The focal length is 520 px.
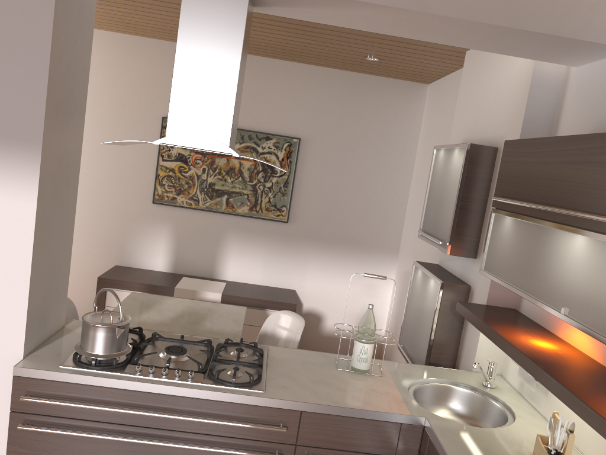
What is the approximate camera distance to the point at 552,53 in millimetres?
2227

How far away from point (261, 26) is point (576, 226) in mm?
2702

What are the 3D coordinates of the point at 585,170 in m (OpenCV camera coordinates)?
(0.89, -0.18, 1.66)

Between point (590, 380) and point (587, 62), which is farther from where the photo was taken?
point (587, 62)

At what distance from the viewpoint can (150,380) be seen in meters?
2.02

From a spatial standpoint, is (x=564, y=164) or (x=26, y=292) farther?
(x=26, y=292)

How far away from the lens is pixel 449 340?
2878 mm

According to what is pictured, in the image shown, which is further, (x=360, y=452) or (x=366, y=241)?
(x=366, y=241)

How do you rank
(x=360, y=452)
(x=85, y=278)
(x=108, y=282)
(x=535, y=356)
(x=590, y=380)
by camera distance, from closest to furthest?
(x=590, y=380) → (x=535, y=356) → (x=360, y=452) → (x=108, y=282) → (x=85, y=278)

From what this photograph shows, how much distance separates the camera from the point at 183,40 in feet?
6.52

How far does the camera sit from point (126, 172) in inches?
191

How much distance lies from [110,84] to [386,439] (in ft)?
13.1

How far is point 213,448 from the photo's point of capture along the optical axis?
2014 millimetres

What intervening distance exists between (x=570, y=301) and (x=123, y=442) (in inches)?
66.3

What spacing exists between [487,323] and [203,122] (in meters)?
1.45

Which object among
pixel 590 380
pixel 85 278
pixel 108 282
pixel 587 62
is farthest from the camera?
pixel 85 278

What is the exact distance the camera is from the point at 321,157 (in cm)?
491

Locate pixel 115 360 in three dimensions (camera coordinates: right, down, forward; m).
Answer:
(-0.74, 0.52, 2.07)

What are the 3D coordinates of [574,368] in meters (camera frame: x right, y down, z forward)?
(0.95, 0.49, 1.83)

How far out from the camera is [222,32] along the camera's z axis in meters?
1.99

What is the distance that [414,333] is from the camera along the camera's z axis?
319 centimetres

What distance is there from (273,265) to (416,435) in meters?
3.08

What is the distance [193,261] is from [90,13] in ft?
9.98
